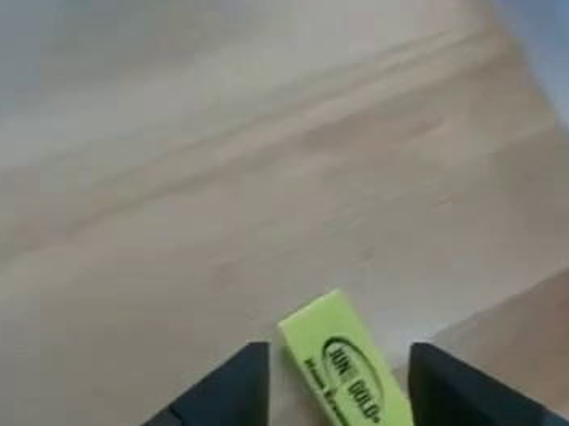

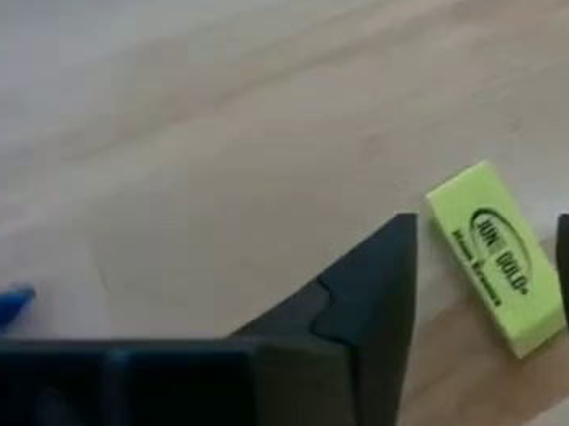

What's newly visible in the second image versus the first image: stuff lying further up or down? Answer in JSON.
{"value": "down"}

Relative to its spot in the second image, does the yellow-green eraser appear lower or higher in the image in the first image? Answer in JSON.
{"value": "lower"}

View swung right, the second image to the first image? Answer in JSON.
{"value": "yes"}

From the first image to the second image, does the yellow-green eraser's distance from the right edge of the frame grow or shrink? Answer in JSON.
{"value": "shrink"}

